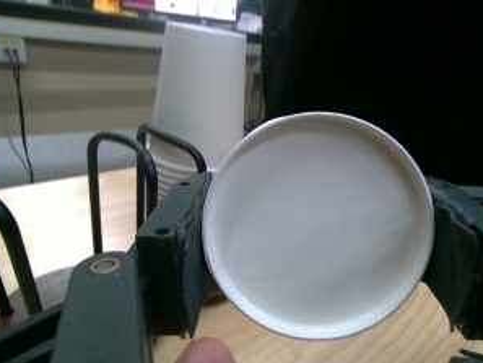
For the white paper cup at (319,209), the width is 59 mm.
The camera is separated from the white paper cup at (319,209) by 95 mm.
